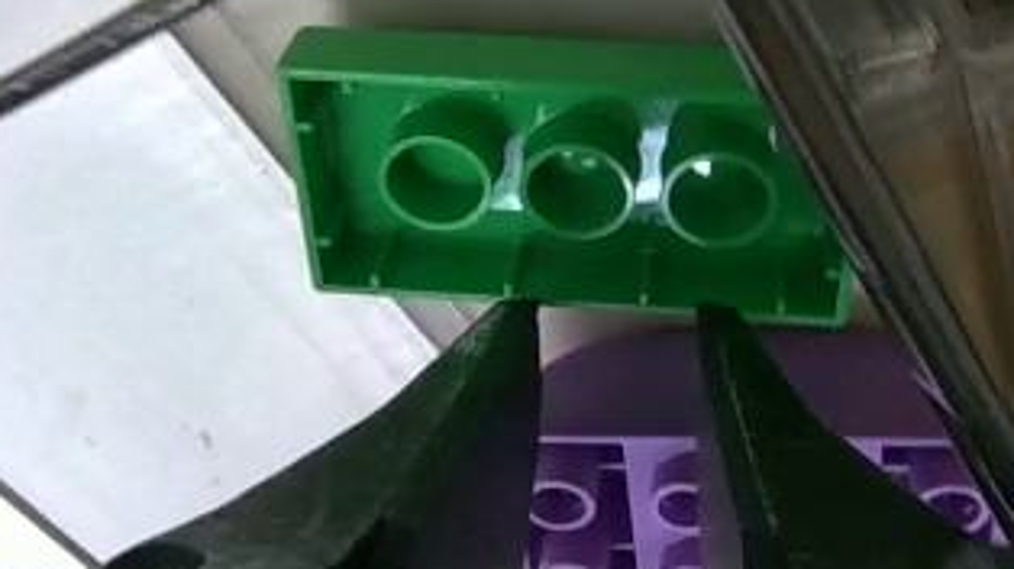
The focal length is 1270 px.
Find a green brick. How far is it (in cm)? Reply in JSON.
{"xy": [473, 163], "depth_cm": 13.3}
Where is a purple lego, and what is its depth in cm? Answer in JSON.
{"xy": [621, 405], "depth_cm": 15.4}
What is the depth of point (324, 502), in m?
0.086
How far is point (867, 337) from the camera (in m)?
0.153
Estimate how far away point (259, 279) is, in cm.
17.3
